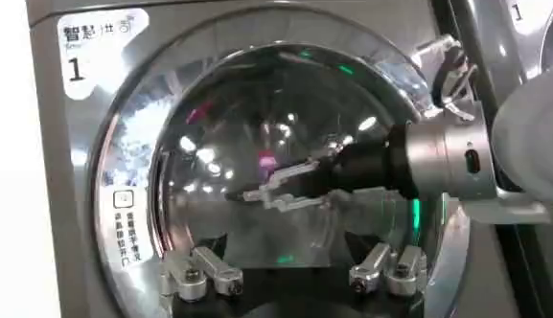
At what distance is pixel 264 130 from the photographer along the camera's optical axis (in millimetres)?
480

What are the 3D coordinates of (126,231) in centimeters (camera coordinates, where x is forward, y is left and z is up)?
(38.7, 18.5, -9.0)

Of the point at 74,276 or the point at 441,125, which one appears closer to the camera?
the point at 441,125

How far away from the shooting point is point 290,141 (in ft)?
1.600

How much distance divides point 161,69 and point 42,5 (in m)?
0.189

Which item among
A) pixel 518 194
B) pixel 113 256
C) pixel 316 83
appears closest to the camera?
pixel 518 194

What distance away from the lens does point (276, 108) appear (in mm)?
489

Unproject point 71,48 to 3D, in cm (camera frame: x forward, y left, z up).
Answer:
(43.1, 28.0, 15.1)

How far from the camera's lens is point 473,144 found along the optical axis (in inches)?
8.82

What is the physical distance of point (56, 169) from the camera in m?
0.414

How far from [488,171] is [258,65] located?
334mm

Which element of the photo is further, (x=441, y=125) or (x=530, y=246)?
(x=530, y=246)

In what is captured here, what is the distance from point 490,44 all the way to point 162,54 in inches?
22.85

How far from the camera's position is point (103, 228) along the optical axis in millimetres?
384

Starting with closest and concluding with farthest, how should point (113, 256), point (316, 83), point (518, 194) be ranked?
point (518, 194) → point (113, 256) → point (316, 83)

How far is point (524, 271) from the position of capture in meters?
0.522

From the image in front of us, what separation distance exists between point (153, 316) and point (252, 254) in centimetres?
14.5

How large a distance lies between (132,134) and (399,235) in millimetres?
411

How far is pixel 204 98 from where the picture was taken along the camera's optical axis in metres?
0.450

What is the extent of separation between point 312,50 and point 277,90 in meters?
0.078

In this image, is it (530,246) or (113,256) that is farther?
(530,246)

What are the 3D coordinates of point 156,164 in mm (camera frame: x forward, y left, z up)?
(411, 156, -7)

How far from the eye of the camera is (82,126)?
41.7cm
